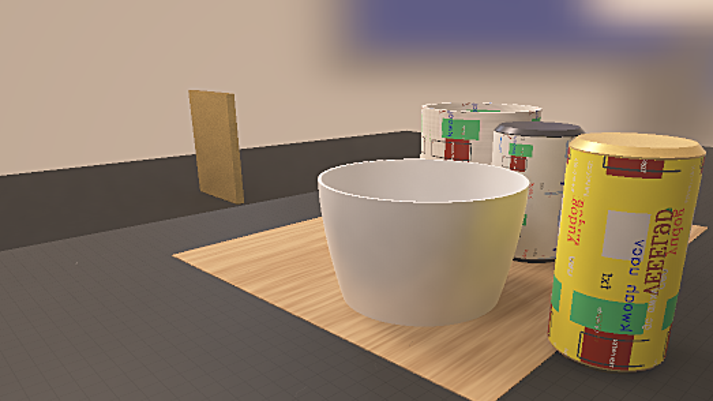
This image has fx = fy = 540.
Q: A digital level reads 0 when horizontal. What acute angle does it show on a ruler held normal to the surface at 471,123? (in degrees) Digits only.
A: 0
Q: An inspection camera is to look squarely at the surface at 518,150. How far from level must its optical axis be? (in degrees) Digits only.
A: 0
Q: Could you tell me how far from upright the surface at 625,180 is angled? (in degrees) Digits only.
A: 0
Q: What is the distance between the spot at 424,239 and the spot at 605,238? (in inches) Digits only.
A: 4
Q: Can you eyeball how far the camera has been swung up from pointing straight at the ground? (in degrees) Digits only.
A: 76
